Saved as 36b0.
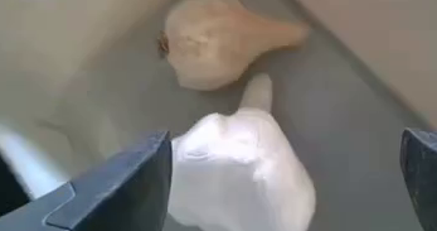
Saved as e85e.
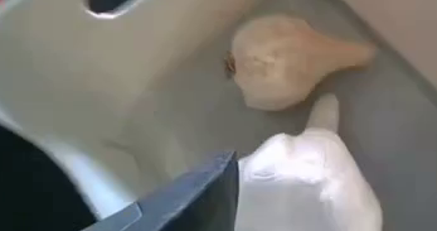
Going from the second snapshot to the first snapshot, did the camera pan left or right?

right

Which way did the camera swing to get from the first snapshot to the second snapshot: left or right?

left

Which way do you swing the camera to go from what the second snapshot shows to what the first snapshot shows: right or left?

right

